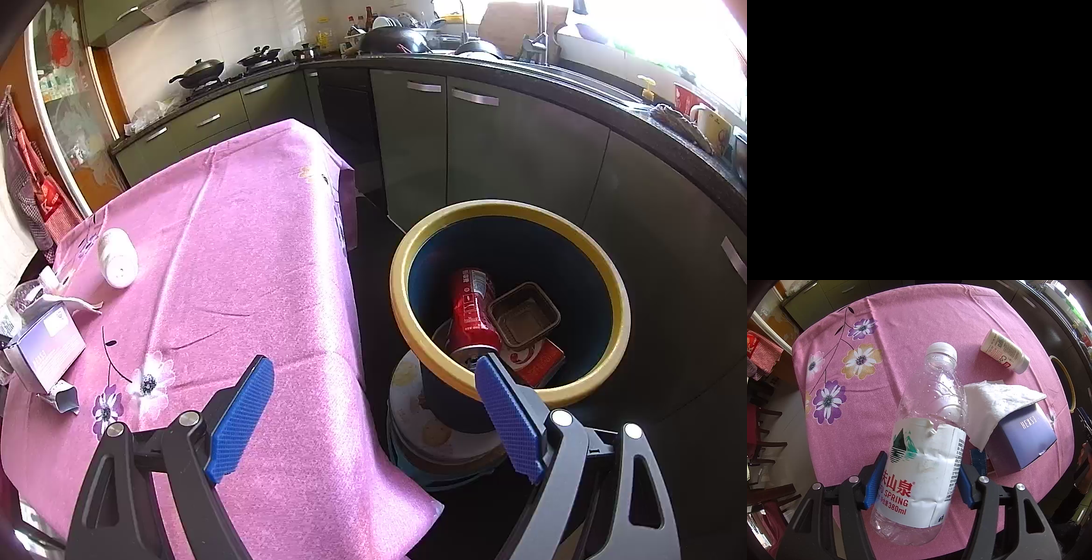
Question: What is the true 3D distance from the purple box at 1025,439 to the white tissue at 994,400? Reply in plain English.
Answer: Just about 5.1 cm.

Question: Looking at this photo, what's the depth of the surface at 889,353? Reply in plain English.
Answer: I'd estimate 18.5 cm.

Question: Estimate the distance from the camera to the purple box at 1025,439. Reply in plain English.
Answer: Close to 9.8 cm.

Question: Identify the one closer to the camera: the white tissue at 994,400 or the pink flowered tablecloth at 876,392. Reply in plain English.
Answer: The white tissue is closer to the camera.

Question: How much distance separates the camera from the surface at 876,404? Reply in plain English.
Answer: Estimated at 17.2 cm.

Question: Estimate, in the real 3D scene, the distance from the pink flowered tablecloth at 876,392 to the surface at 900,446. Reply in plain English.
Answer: Around 11.5 cm, point to point.

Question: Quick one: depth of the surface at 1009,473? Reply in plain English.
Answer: The surface at 1009,473 sits about 10.5 cm away.

